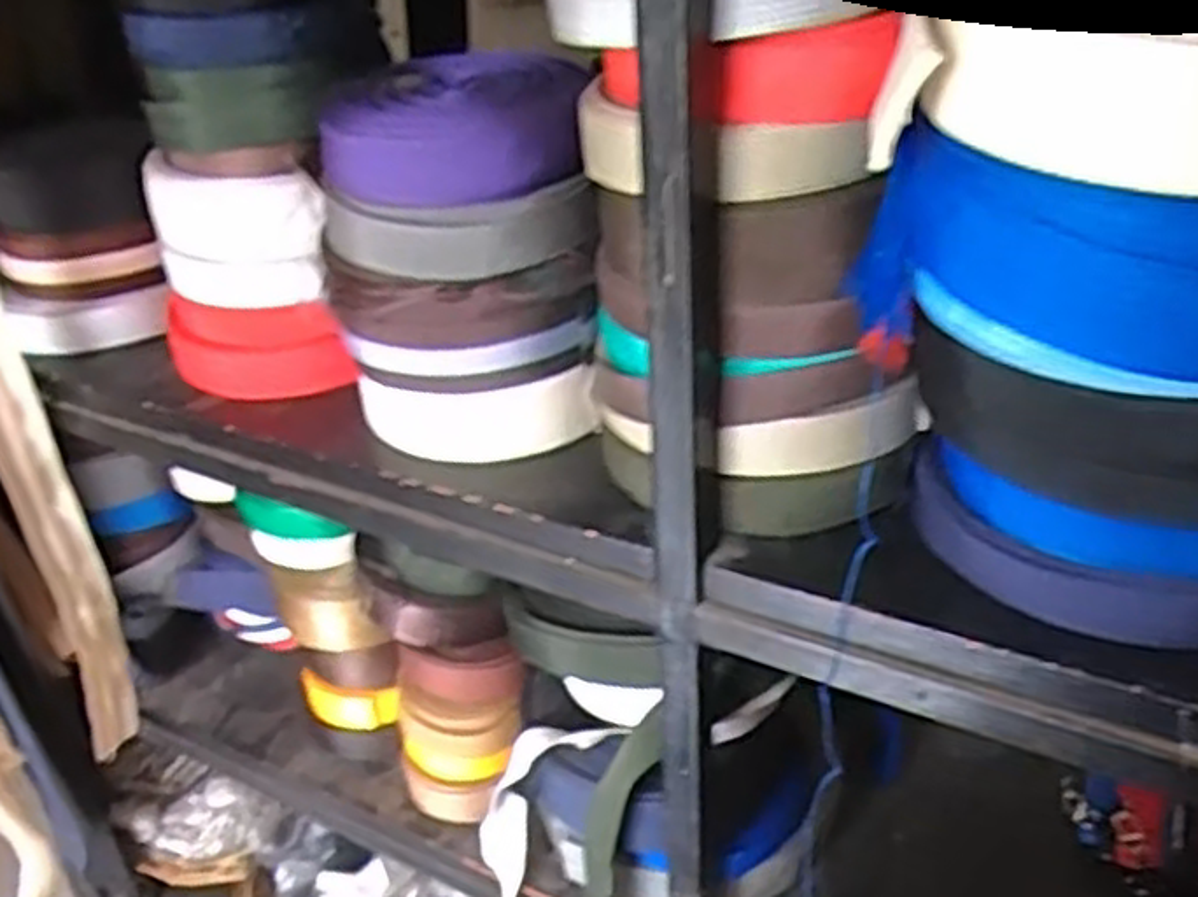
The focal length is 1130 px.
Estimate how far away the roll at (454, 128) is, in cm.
49.1
